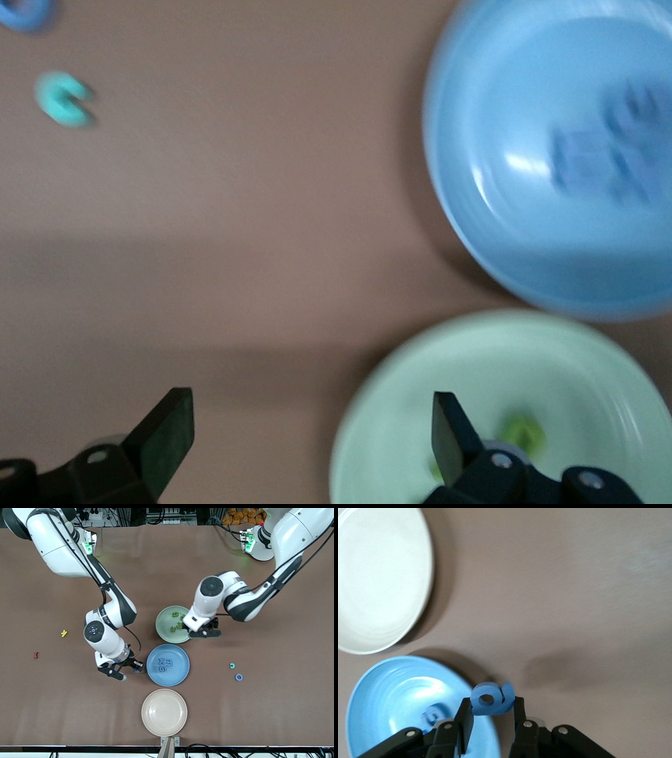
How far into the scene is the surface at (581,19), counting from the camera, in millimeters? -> 224 mm
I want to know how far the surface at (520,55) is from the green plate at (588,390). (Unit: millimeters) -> 200 mm
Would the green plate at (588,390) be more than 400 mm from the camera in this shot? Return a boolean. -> False
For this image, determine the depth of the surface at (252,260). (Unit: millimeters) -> 242 mm
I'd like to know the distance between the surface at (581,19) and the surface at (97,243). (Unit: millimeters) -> 305 mm
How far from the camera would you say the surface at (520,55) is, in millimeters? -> 226 mm
